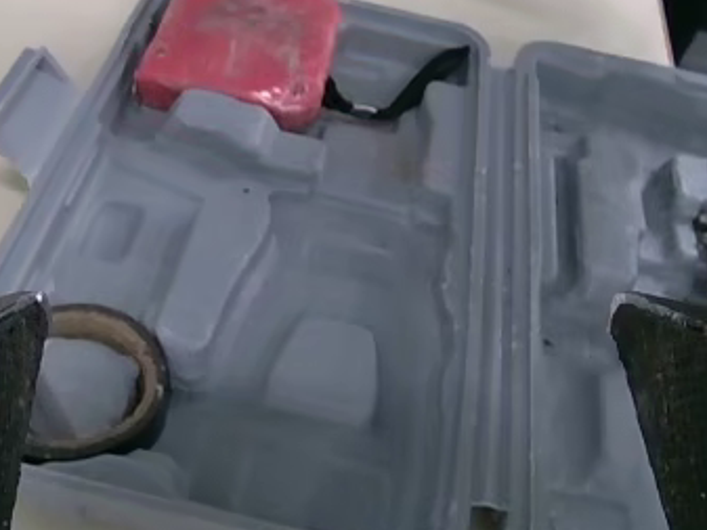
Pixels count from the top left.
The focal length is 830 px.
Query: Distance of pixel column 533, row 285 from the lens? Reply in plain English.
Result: The depth of pixel column 533, row 285 is 0.218m.
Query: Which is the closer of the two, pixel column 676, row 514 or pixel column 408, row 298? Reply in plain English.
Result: Of pixel column 676, row 514 and pixel column 408, row 298, the lower depth value goes to pixel column 676, row 514.
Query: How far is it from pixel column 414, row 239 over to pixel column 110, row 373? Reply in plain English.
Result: The distance of pixel column 414, row 239 from pixel column 110, row 373 is about 0.096m.
